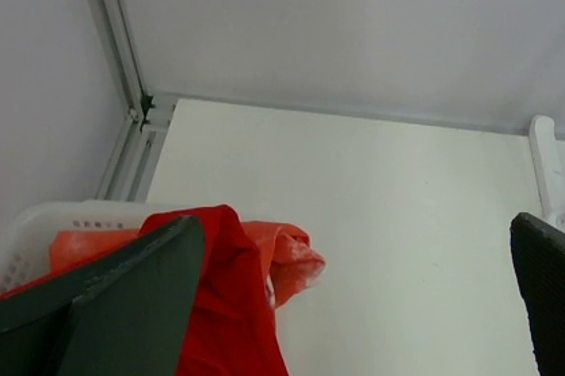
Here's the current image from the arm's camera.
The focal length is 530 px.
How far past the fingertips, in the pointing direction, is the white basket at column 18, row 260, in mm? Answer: 151 mm.
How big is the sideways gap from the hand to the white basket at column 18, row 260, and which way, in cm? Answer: 30.1 cm left or so.
